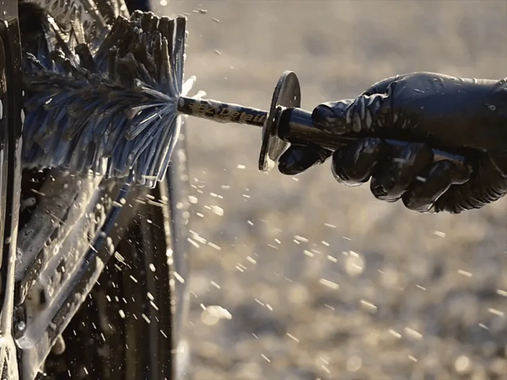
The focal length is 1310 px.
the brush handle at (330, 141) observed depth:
0.810 m
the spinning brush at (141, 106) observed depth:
0.864 m
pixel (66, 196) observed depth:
0.931 m
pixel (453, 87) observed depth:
0.794 m
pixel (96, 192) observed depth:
0.978 m
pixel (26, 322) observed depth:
0.930 m
